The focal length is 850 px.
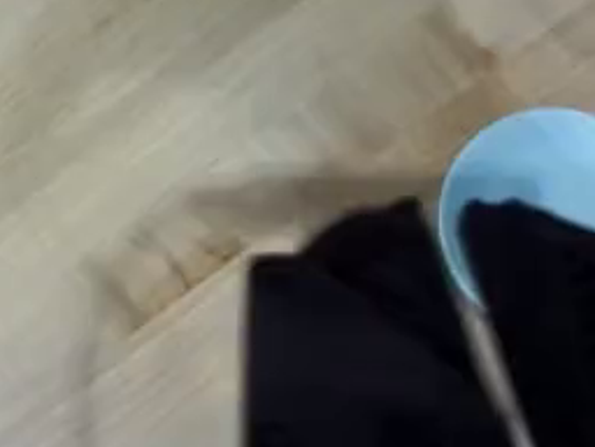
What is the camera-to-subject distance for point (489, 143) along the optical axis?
1.427 feet

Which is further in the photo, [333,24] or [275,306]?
[333,24]

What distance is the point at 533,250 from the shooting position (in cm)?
17.7

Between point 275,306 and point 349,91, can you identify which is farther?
point 349,91

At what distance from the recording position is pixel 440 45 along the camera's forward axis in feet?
1.461

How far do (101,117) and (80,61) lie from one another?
3.3 centimetres

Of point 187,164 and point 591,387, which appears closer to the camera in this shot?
point 591,387

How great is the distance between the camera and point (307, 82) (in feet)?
1.463

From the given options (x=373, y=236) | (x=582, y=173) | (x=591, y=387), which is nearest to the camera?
(x=591, y=387)

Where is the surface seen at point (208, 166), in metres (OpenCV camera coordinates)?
(-0.048, -0.030, 0.445)

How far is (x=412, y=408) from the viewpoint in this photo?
133mm

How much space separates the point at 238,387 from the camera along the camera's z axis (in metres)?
0.438

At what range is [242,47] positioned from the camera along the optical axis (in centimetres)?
44.8

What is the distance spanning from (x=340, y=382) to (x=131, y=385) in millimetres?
321

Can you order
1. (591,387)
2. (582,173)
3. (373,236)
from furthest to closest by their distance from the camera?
(582,173)
(373,236)
(591,387)

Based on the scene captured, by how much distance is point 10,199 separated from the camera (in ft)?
1.467

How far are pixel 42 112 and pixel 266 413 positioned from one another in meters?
0.353

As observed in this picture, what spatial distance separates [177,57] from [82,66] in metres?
0.053

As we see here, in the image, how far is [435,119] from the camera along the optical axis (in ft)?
1.454

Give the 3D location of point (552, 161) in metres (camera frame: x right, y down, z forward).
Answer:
(0.128, -0.032, 0.435)

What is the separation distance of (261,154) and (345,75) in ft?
0.200

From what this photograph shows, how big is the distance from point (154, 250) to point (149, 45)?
0.111 metres

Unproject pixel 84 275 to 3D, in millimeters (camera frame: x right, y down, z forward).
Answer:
(-112, 27, 443)
